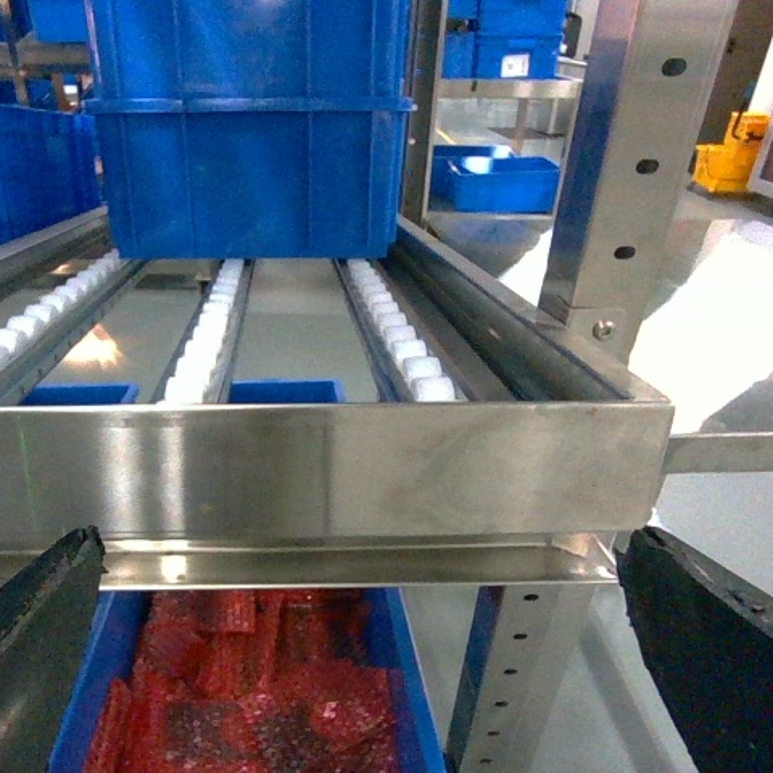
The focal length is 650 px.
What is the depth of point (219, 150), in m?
0.69
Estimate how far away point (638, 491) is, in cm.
29.5
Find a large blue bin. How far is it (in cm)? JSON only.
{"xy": [157, 49], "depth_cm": 65.7}
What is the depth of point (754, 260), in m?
0.88
